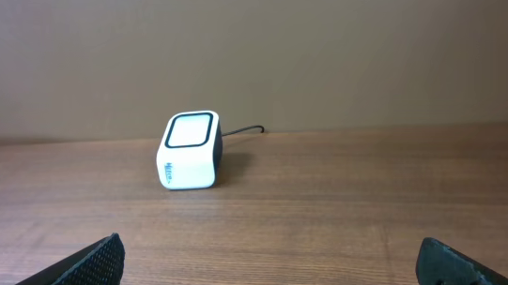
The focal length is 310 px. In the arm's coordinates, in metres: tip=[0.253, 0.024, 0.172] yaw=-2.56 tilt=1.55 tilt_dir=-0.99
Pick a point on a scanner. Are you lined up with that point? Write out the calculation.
Scanner: at (191, 149)
Where the gripper would land if it went straight down: below the image
Offset right in the image ≈ -0.134 m
Offset up in the image ≈ 0.343 m
Image right, in the arm's axes = (cos(yaw), sin(yaw)) = (cos(-2.56), sin(-2.56)) = (-0.836, -0.549)
Image up, in the arm's axes = (-sin(yaw), cos(yaw)) = (0.549, -0.836)
Move = offset right × image right + offset up × image up = -0.134 × (-0.836, -0.549) + 0.343 × (0.549, -0.836) = (0.300, -0.213) m
Target = tip + move = (0.253, 0.024) + (0.300, -0.213) = (0.553, -0.189) m
Length of the move = √(0.300² + (-0.213)²) = 0.368 m
Lined up (within 0.02 m)? 0.368 ≥ 0.02, so no
